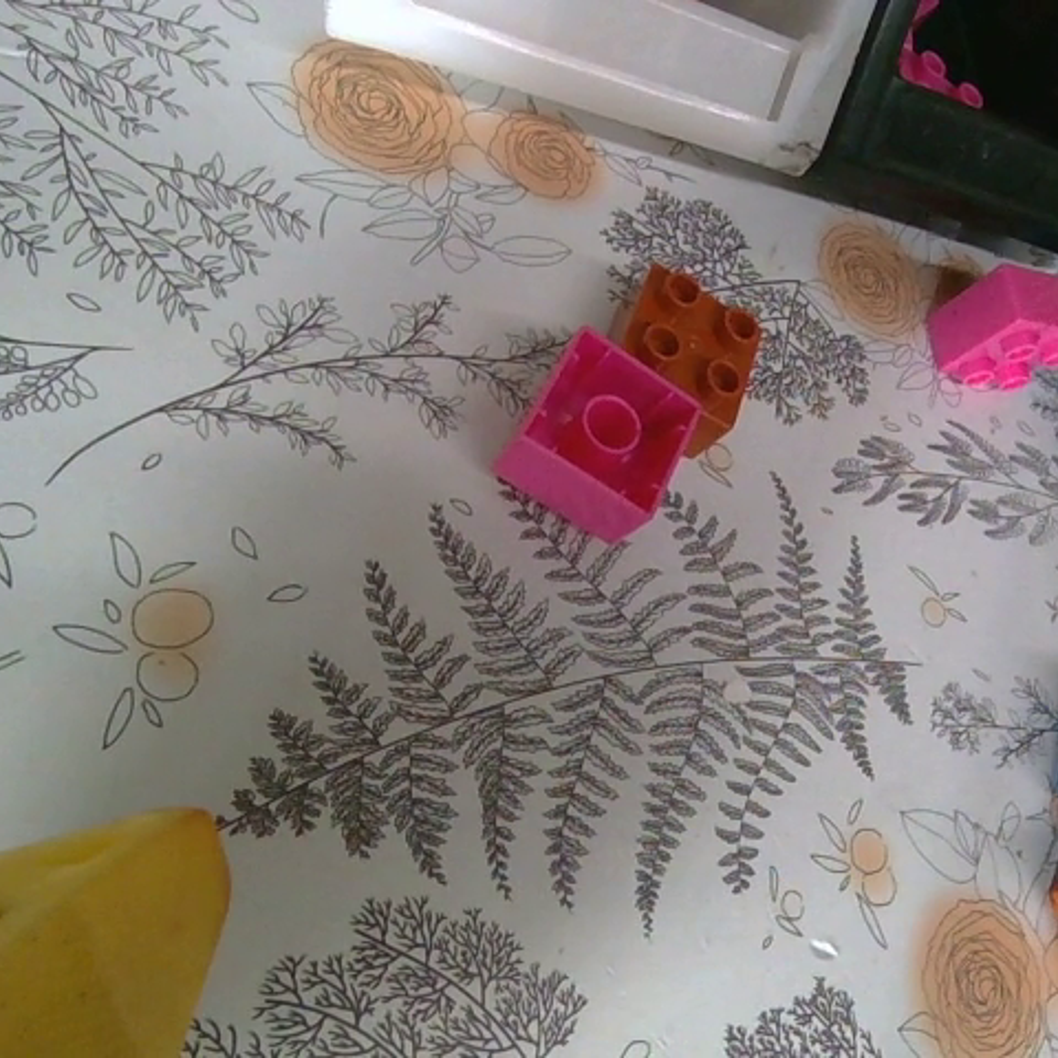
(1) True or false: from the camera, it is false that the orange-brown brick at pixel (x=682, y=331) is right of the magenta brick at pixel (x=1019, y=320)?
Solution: True.
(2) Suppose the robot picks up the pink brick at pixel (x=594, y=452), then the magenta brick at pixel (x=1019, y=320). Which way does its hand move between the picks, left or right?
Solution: Right.
